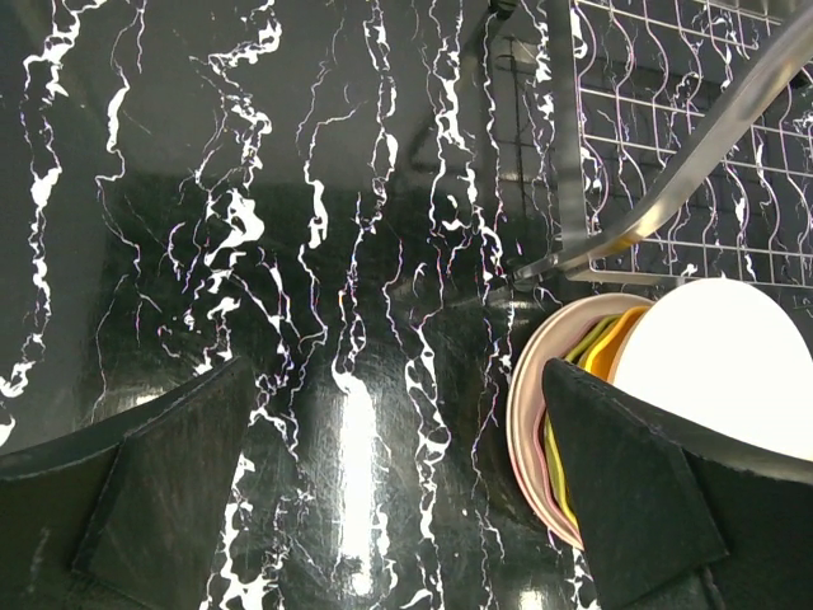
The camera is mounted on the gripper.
<question>Measure how far the dish rack at (569, 139) is from the gripper's fingertips. Reply in plain English.</question>
<answer>Straight-line range from the fingertips to the dish rack at (569, 139): 28.4 centimeters.</answer>
